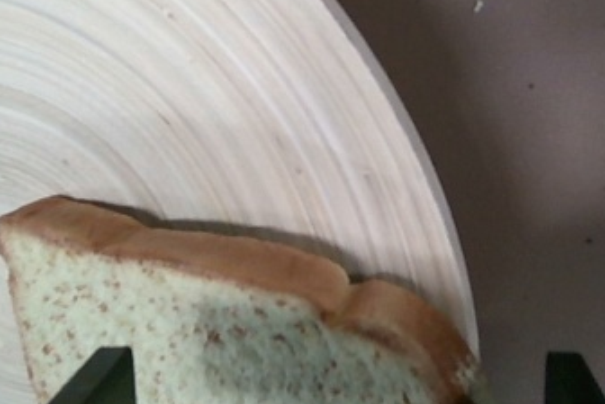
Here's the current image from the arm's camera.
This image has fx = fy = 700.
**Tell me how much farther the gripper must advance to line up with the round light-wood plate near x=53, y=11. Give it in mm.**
23 millimeters.

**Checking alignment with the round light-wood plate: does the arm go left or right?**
Left.

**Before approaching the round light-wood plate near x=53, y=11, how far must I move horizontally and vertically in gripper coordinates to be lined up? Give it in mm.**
75 millimeters left, 83 millimeters up.

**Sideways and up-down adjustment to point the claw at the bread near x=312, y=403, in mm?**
7 millimeters left, 3 millimeters down.

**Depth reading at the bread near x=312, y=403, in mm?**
153 millimeters.

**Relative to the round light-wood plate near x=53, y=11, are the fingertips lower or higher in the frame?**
Lower.

